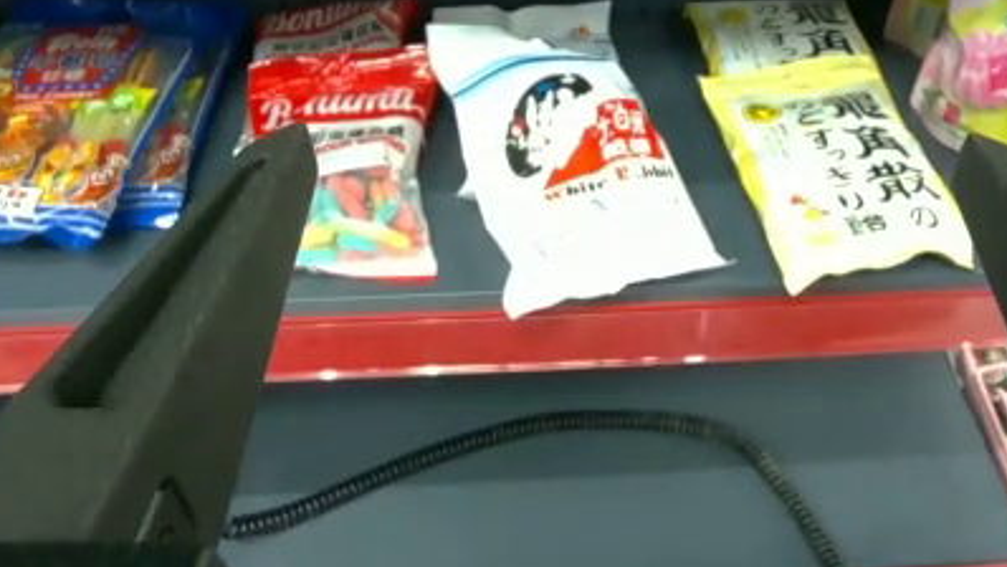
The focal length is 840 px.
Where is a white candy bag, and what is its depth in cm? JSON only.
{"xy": [593, 221], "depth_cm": 45.7}
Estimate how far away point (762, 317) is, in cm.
46.8
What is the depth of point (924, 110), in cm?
56.7
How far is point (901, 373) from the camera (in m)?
0.84
